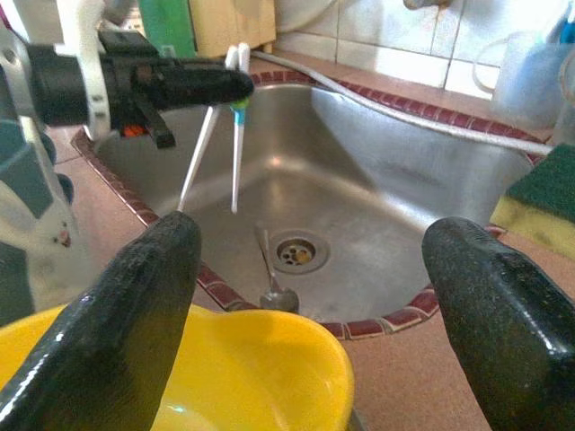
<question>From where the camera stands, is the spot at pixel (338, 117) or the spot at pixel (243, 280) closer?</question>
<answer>The spot at pixel (243, 280).</answer>
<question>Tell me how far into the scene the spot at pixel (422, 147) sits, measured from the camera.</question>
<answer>17.1 inches.</answer>
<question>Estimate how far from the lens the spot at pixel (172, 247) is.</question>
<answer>3.1 inches.</answer>
